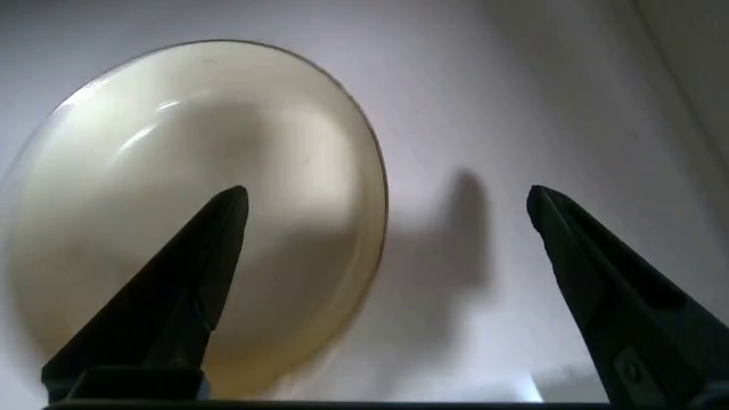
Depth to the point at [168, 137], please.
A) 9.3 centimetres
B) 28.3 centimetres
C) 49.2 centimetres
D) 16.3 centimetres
D
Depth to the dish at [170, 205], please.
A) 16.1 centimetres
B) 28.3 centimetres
A
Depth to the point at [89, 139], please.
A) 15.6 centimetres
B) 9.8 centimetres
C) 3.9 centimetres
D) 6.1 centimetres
A
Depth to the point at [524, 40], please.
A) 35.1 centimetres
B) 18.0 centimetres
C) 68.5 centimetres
B
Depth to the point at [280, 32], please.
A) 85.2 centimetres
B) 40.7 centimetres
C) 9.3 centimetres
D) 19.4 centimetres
D
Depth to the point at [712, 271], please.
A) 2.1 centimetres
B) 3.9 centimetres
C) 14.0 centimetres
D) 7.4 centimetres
C
